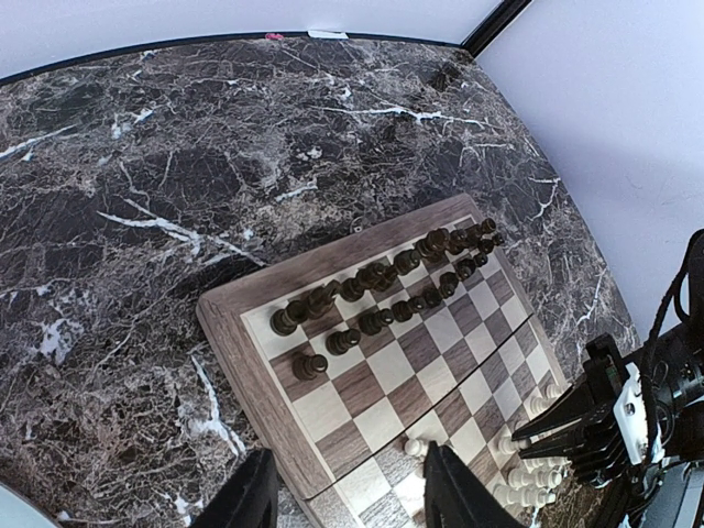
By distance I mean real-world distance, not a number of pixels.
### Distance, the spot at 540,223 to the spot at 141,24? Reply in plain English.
Roughly 547 millimeters in a straight line.

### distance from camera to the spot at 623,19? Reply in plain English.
Around 421 millimeters.

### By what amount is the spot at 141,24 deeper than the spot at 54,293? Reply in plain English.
The spot at 141,24 sits 97 millimeters further back.

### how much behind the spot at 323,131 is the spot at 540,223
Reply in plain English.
Around 122 millimeters deeper.

